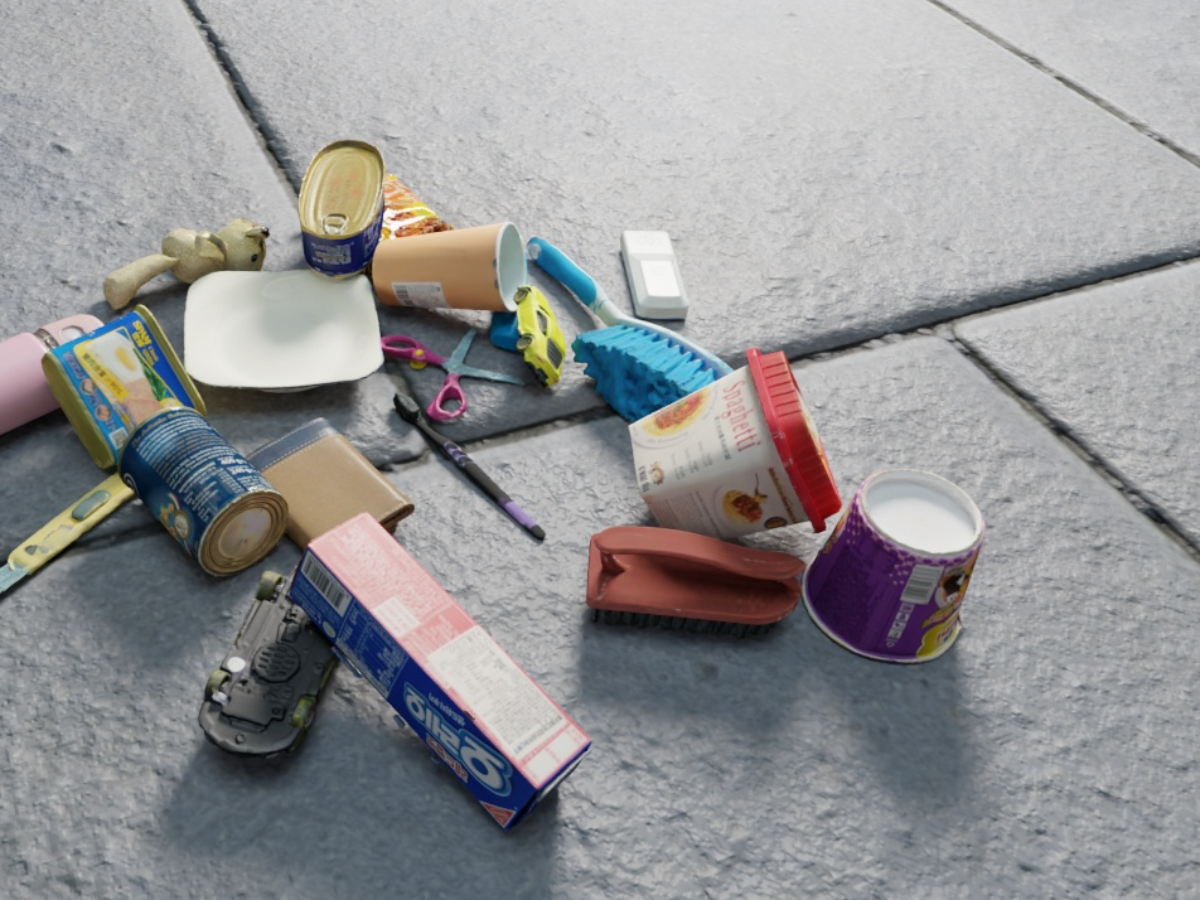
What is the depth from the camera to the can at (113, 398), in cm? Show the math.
Edge pixels: (45, 352), (115, 469)
Real span across the line of sight ≈ 10.5 cm
Span in pixels = √((115 - 45)² + (469 - 352)²) = 136 px
Focal length ≈ 1160 px
Depth = focal length × real span / span in pixels = 1160 × 10.5 / 136 = 89.6 cm
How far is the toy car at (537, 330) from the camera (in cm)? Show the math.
Edge pixels: (518, 288), (558, 382)
Real span across the line of sight ≈ 8.7 cm
Span in pixels = √((558 - 518)² + (382 - 288)²) = 102 px
Depth = focal length × real span / span in pixels = 1160 × 8.7 / 102 = 98.9 cm
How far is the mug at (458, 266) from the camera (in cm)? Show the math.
Edge pixels: (370, 266), (527, 266)
Real span across the line of sight ≈ 13.9 cm
Span in pixels = 527 - 370 = 157 px
Depth = focal length × real span / span in pixels = 1160 × 13.9 / 157 = 102.7 cm
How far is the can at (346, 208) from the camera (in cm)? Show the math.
Edge pixels: (341, 140), (341, 277)
Real span across the line of sight ≈ 12.5 cm
Span in pixels = 277 - 140 = 137 px
Depth = focal length × real span / span in pixels = 1160 × 12.5 / 137 = 105.8 cm
